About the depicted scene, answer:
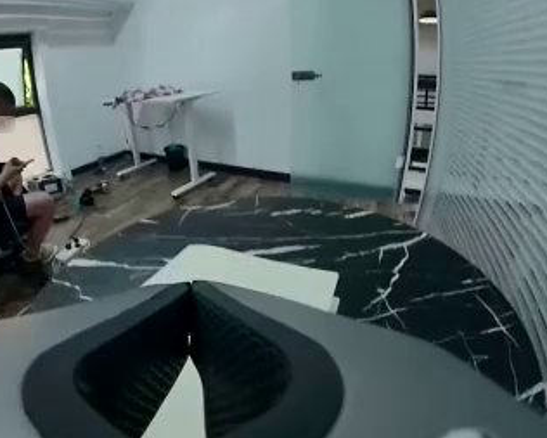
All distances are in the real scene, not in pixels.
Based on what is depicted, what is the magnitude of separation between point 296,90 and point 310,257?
1.737m

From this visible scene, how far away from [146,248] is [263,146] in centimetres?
193.6

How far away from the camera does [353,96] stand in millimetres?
1788

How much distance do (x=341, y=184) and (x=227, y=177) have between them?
3.433 feet

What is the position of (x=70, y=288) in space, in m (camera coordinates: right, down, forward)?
(-0.322, 0.134, 0.354)

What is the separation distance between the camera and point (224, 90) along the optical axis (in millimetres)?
2128

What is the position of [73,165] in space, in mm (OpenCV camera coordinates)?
(-2203, -521, 2320)

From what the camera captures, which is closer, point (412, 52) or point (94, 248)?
point (94, 248)

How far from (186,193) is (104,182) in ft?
2.801

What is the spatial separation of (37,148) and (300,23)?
2939mm

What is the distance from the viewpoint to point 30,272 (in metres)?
1.080

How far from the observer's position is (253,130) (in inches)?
87.77

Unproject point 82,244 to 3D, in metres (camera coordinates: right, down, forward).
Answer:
(-1.159, 0.217, 1.369)

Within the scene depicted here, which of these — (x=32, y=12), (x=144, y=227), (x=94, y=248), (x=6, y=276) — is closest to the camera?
(x=94, y=248)

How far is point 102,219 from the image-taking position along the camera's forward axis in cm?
169.3

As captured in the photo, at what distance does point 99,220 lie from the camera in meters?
1.665

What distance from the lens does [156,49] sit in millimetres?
2114

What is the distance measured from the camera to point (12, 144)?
1.754 meters

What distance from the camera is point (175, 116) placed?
245.2cm

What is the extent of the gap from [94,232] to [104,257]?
141.5cm

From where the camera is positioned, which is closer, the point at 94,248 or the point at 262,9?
the point at 94,248

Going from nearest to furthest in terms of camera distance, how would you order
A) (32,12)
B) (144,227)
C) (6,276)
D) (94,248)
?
(94,248) < (144,227) < (6,276) < (32,12)

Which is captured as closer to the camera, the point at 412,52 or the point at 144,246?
the point at 144,246
